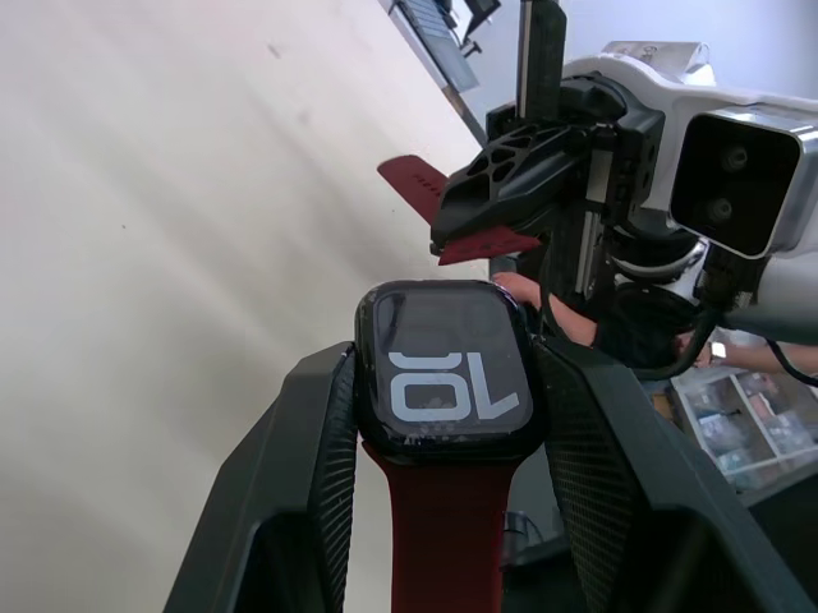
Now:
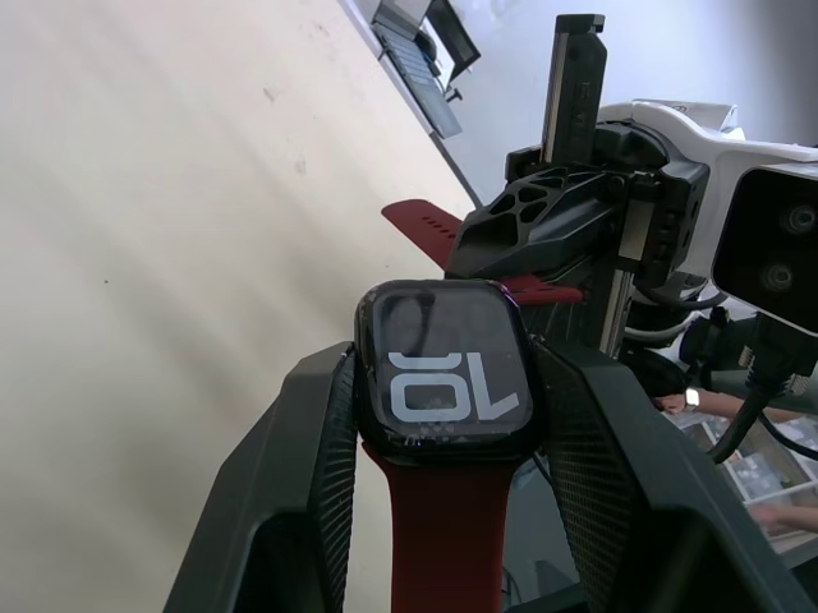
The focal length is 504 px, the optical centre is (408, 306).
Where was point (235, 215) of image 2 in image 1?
[247, 166]
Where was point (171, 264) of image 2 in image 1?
[189, 211]
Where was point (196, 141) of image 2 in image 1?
[206, 96]
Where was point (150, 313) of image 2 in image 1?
[172, 255]
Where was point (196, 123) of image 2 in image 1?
[205, 79]
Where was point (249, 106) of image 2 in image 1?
[257, 62]
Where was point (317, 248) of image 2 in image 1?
[328, 197]
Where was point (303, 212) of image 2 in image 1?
[313, 163]
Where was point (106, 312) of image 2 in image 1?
[133, 253]
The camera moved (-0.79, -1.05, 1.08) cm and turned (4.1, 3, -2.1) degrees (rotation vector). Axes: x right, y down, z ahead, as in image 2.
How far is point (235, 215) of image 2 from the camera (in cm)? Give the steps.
In image 1: (247, 166)
Lens distortion: small
Without the rotation = (247, 166) rotated by (-4.1, -3, 2.1) degrees = (225, 196)
Parallax in y = 196 - 215 = -19 px
Pixels from centre = 196 - 306 = -110 px
Depth = (focal length × move down - pixels from centre × move ahead) / parallax = (504 × (-1.05) - (-110) × 1.08) / (-19) = (-529.2 - (-118.8)) / (-19) = -410.4 / (-19) = 21.6 cm
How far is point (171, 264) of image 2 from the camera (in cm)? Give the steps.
In image 1: (189, 211)
Lens distortion: small
Without the rotation = (189, 211) rotated by (-4.1, -3, 2.1) degrees = (163, 238)
Parallax in y = 238 - 264 = -26 px
Pixels from centre = 238 - 306 = -68 px
Depth = (focal length × move down - pixels from centre × move ahead) / parallax = (504 × (-1.05) - (-68) × 1.08) / (-26) = (-529.2 - (-73.44)) / (-26) = -455.76 / (-26) = 17.5 cm
